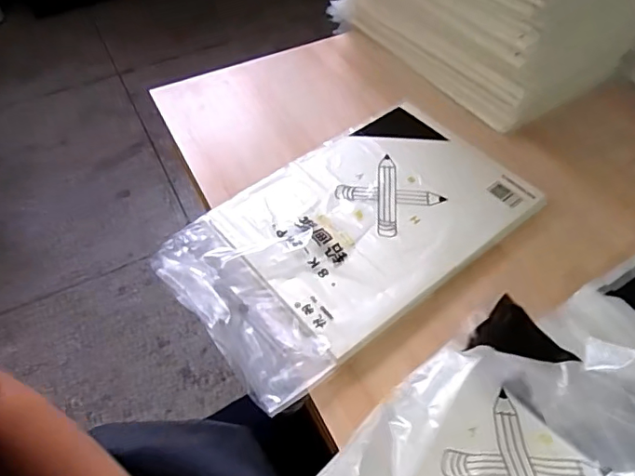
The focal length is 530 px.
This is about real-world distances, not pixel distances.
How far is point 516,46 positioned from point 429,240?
0.954 feet

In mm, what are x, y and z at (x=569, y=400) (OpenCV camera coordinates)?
(250, 161, 528)

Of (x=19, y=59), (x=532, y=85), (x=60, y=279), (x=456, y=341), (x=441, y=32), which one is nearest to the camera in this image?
(x=456, y=341)

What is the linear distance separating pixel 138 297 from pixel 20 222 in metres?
0.478

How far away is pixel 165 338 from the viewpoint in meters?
1.460

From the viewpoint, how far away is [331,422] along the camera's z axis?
55.1 centimetres

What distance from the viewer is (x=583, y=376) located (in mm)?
536

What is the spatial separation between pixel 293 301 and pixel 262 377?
0.099 meters

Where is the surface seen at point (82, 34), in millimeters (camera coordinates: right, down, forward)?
(-925, -800, 2090)

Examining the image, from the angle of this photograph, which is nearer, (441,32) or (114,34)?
(441,32)

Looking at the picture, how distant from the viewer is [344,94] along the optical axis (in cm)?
90.6

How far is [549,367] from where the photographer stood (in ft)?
1.805

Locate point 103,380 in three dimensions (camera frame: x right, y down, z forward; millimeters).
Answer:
(-559, 374, 1390)

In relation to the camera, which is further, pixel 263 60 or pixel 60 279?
pixel 60 279

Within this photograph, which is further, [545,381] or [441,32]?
[441,32]

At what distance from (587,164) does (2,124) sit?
1859 millimetres

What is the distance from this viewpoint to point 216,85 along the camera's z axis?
0.882 m

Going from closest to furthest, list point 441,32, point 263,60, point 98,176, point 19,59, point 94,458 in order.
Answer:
point 94,458
point 441,32
point 263,60
point 98,176
point 19,59

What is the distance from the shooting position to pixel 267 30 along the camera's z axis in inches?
86.59

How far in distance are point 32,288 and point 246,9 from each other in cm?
139.3

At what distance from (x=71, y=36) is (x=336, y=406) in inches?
81.06

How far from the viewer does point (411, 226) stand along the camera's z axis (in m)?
0.683

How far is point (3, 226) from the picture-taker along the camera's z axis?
1.634m
